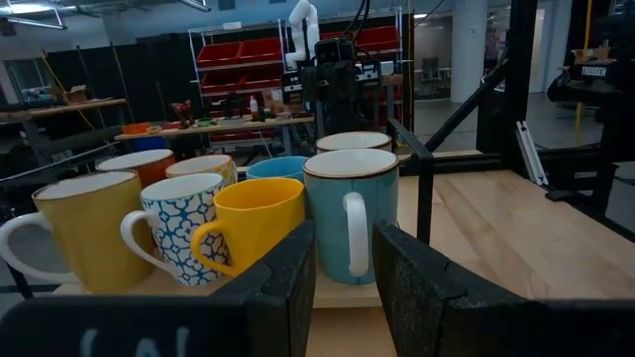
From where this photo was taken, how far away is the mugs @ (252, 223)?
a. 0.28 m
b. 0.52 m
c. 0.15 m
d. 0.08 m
a. 0.28 m
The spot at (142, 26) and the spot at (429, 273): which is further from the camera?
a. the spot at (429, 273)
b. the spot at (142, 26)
b. the spot at (142, 26)
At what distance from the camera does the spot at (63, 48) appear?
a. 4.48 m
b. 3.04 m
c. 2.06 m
a. 4.48 m
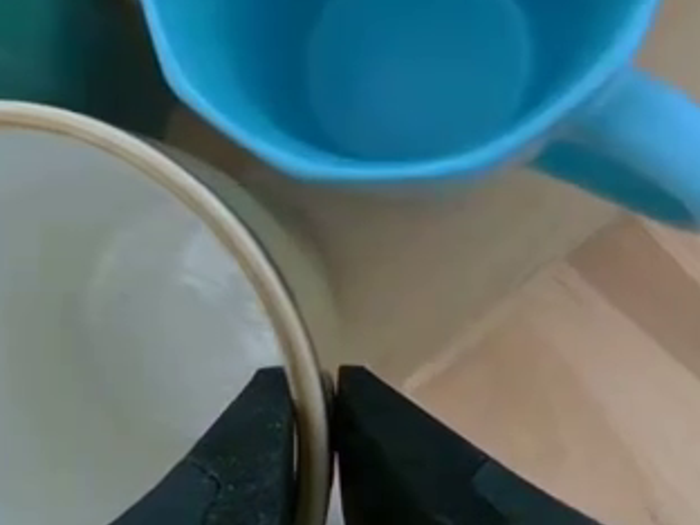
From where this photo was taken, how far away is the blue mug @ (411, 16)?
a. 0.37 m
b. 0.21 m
b. 0.21 m
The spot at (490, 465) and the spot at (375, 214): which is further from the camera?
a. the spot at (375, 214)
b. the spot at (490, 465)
a. the spot at (375, 214)
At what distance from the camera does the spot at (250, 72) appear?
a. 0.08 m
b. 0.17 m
b. 0.17 m
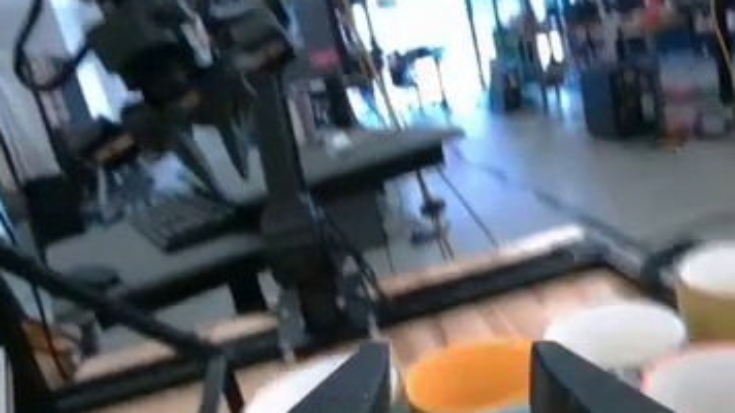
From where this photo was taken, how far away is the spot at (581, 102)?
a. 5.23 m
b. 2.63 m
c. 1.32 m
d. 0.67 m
a. 5.23 m
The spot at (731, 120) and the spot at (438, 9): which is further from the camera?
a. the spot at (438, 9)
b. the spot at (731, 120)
a. the spot at (438, 9)
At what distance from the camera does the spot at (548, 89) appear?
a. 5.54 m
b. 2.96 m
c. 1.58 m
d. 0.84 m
a. 5.54 m
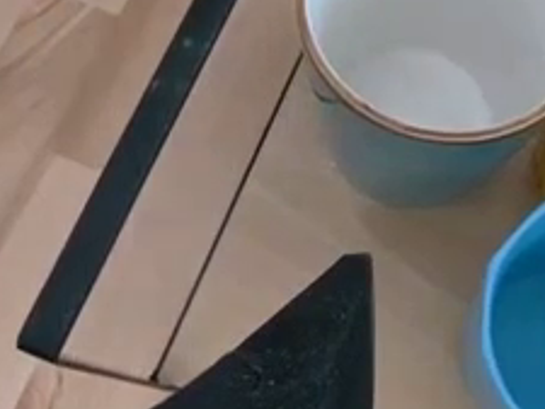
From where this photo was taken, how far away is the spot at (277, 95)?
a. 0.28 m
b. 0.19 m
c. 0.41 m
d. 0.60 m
c. 0.41 m
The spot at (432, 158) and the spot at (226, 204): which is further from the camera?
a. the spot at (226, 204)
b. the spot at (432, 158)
a. the spot at (226, 204)
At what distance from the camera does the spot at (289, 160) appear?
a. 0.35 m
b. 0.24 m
a. 0.35 m
